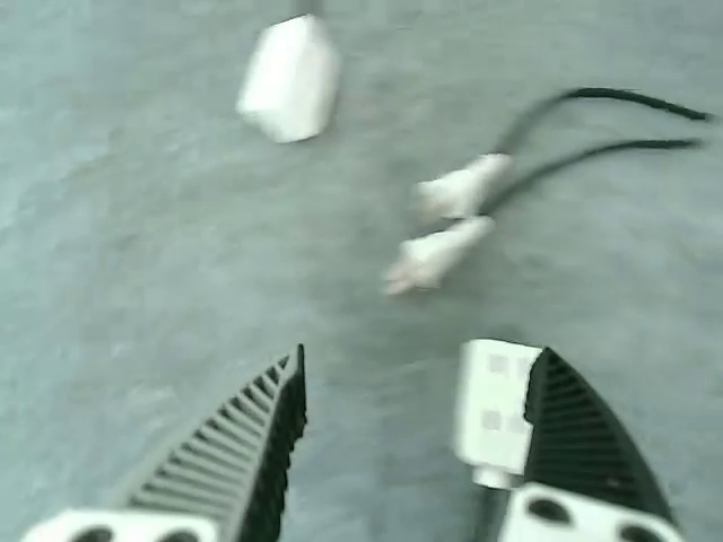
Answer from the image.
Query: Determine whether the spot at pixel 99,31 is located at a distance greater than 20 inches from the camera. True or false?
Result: false
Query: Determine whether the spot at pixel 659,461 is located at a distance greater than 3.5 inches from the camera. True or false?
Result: true
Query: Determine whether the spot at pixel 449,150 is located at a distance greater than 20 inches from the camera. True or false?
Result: false
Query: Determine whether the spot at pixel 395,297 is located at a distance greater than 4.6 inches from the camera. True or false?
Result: true
